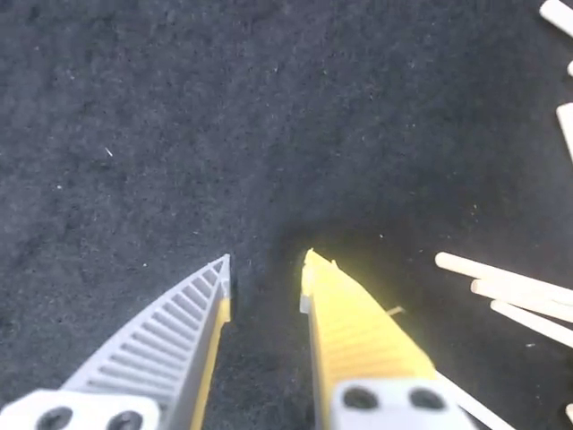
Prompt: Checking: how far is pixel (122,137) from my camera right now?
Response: 5.6 in

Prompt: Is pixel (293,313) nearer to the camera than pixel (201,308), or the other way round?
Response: Pixel (201,308)

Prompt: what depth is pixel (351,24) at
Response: 5.4 in

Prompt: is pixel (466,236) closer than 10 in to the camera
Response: Yes

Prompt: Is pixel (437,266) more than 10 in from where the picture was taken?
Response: No

